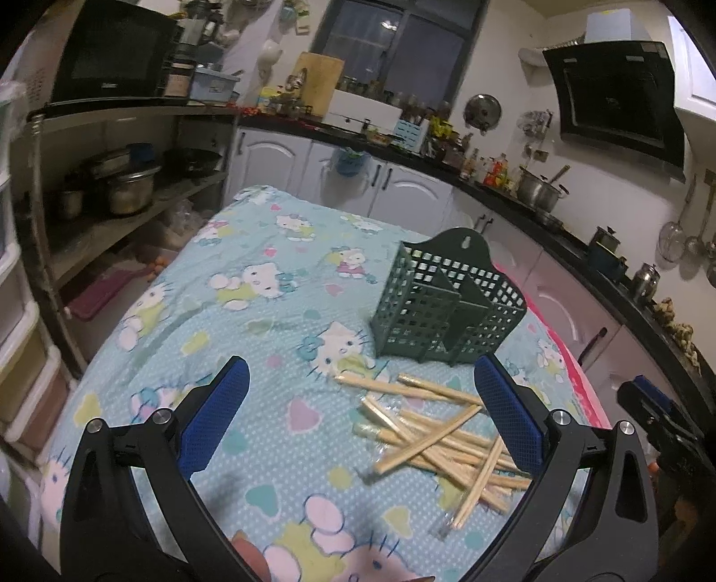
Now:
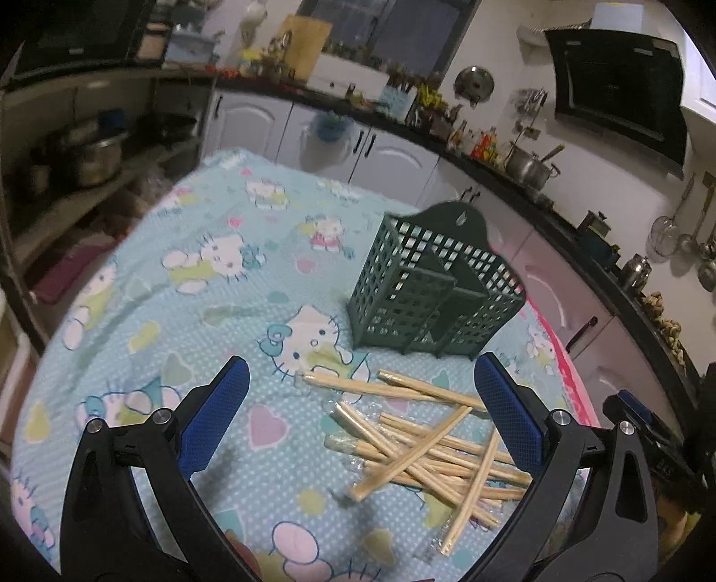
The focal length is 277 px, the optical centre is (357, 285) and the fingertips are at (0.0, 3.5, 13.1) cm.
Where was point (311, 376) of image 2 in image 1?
[341, 377]
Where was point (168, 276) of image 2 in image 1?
[215, 295]
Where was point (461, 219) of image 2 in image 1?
[466, 243]
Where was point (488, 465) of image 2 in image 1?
[496, 456]
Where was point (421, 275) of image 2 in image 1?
[431, 291]
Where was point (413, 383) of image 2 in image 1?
[427, 384]
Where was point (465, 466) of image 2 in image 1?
[475, 455]
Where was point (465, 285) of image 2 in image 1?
[471, 300]
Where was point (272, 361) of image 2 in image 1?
[308, 364]
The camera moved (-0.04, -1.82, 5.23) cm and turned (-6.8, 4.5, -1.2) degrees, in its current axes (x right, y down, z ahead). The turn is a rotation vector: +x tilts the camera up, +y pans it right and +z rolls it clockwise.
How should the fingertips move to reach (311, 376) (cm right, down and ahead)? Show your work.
Match in image 1: (341, 377)
Lens distortion: small
Corrected for the turn = (341, 377) rotated by (6.8, -4.5, 1.2) degrees = (318, 342)
Parallax in y = 342 - 376 = -34 px
Pixels from centre = 342 - 285 = 57 px
Depth = (focal length · move down - pixels from centre · move ahead) / parallax = (277 · (-1.82) - 57 · 5.23) / (-34) = (-504.14 - 298.11) / (-34) = -802.25 / (-34) = 23.6 cm
Right of the camera ≈ -4.2 cm
Down from the camera ≈ 8.2 cm
Offset = (right, down, depth) - fingertips = (-4.2, 8.2, 23.6) - (0.0, 3.5, 13.1) = (-4.2, 4.7, 10.5) cm
If I closed now, would that point be between the fingertips? no
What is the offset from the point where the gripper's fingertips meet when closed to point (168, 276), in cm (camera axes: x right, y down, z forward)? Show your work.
Match in image 1: (215, 295)
Lens distortion: too large to triangulate
Estimated depth ≈ 24.7 cm
Right of the camera ≈ -20.3 cm
Down from the camera ≈ -0.9 cm
Offset = (right, down, depth) - fingertips = (-20.3, -0.9, 24.7) - (0.0, 3.5, 13.1) = (-20.3, -4.4, 11.6) cm
If I closed now, would that point be between the fingertips? no
